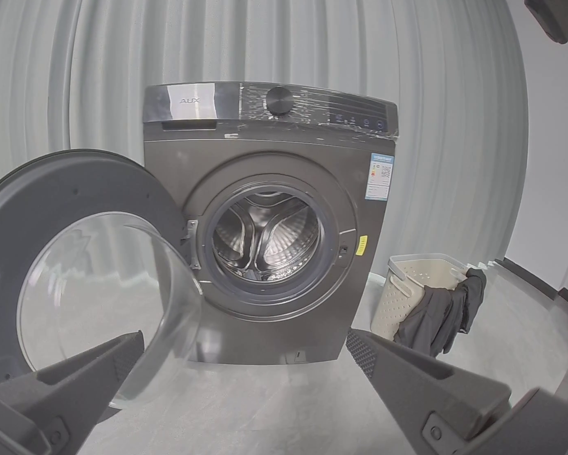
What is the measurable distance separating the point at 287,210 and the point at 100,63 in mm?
1109

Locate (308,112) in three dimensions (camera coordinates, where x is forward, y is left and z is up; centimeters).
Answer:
(41.9, -5.8, 24.0)

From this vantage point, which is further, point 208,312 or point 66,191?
point 208,312

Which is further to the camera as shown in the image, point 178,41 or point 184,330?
point 178,41

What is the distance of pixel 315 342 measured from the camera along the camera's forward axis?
65.7cm

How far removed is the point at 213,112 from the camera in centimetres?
38.1

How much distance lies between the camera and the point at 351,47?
2.766 feet

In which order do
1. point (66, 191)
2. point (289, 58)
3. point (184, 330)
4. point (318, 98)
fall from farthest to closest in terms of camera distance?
1. point (289, 58)
2. point (318, 98)
3. point (184, 330)
4. point (66, 191)

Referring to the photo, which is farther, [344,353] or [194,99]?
[344,353]

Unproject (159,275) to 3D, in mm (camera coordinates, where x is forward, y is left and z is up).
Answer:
(338, 224, -91)

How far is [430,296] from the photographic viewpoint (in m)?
0.601

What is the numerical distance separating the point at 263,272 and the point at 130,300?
2.016ft

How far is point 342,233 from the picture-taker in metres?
0.543

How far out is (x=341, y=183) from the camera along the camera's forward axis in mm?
492

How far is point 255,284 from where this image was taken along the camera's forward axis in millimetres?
617

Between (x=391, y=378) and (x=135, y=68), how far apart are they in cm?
118.0

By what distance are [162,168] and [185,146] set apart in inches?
2.87

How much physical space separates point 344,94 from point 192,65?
73.9 cm

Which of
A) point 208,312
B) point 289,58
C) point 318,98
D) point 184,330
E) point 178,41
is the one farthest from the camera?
point 289,58

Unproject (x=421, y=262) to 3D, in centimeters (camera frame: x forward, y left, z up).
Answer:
(88.6, -62.2, -15.0)

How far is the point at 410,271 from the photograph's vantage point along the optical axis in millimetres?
885

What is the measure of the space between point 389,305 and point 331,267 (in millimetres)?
409

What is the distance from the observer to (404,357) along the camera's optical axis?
0.238 feet
